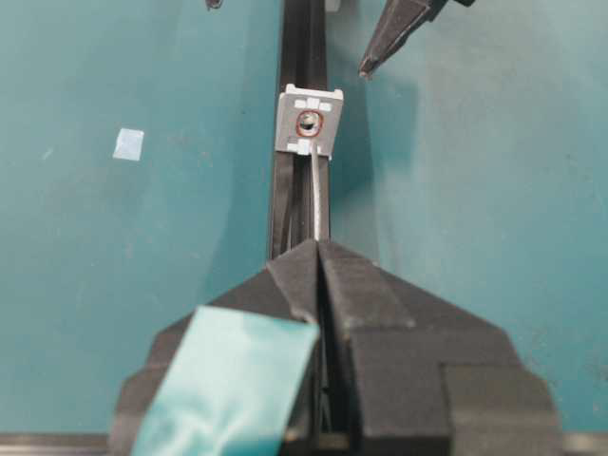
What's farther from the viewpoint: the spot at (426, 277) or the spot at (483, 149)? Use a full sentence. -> Of the two, the spot at (426, 277) and the spot at (483, 149), the farther is the spot at (483, 149).
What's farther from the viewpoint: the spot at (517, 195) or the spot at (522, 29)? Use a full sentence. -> Of the two, the spot at (517, 195) and the spot at (522, 29), the farther is the spot at (522, 29).
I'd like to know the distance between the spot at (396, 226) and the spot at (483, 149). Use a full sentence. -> Going straight from the spot at (396, 226) to the spot at (483, 149) covers 7 cm.
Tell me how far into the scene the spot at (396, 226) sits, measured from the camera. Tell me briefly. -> The spot at (396, 226) is at a depth of 26 cm.
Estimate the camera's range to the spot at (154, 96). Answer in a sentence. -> The distance between the camera and the spot at (154, 96) comes out to 28 cm.
